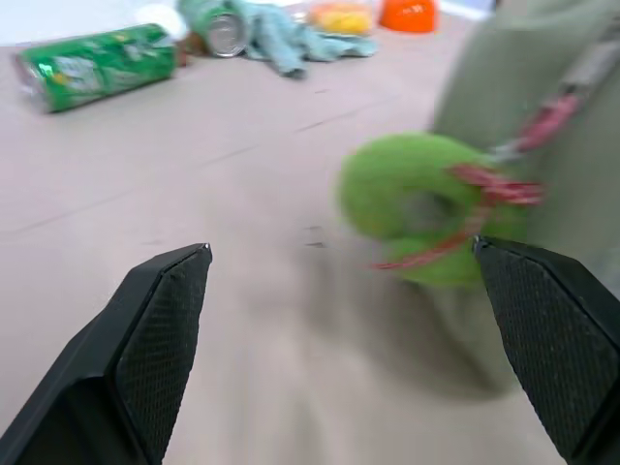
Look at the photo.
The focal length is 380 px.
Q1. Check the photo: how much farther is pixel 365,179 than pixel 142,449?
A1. 7.9 centimeters

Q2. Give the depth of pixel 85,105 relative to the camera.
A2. 37.1 centimeters

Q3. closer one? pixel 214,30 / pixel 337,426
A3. Pixel 337,426

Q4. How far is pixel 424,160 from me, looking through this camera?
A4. 13.2 centimeters

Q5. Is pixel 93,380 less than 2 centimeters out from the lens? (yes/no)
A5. No

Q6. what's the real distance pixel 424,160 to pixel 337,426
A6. 11.4 centimeters

